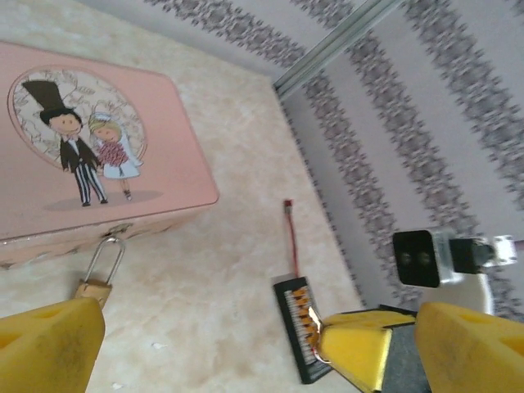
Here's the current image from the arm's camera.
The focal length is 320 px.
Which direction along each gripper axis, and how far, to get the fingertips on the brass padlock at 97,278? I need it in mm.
Left by 163 mm, down by 142 mm and forward by 185 mm

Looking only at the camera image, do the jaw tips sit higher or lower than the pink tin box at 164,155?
Lower

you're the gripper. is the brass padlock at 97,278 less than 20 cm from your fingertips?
Nope

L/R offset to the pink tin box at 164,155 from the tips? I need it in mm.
Left by 100 mm

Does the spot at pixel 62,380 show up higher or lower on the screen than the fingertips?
Lower

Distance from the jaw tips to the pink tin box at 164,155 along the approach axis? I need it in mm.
256 mm

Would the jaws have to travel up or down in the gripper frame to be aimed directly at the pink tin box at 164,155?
Down

